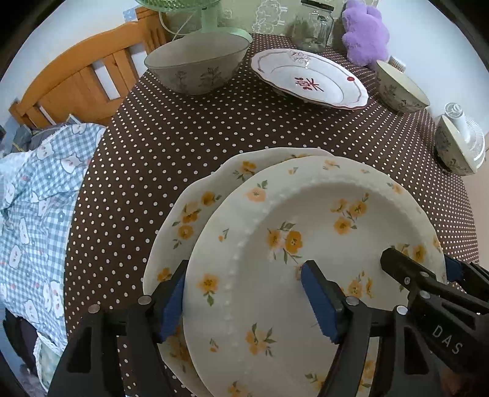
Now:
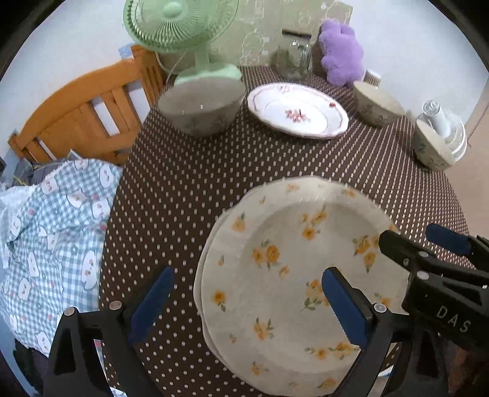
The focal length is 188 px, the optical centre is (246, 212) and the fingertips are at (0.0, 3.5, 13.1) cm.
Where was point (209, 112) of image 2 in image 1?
[198, 64]
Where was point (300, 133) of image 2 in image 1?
[310, 99]
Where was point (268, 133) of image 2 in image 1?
[271, 97]
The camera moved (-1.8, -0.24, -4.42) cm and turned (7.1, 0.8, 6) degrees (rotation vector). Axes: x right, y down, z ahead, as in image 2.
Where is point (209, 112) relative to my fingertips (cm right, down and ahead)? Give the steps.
Same point in image 1: (198, 64)
Lens distortion: too large to triangulate
Depth ≈ 19.0 cm
Right of the camera ≈ -4.2 cm
Down from the camera ≈ -11.4 cm
From the fingertips = (right, down, depth) − fingertips = (-4.2, -11.4, 19.0) − (0.0, 3.5, 13.1) = (-4.2, -14.9, 5.9) cm
If I closed now, would that point be between the fingertips? no
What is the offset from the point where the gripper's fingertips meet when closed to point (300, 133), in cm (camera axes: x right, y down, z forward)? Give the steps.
Same point in image 1: (310, 99)
Lens distortion: too large to triangulate
Depth ≈ 22.4 cm
Right of the camera ≈ 7.0 cm
Down from the camera ≈ -10.5 cm
From the fingertips = (right, down, depth) − fingertips = (7.0, -10.5, 22.4) − (0.0, 3.5, 13.1) = (7.0, -14.0, 9.3) cm
If I closed now, would that point be between the fingertips? no
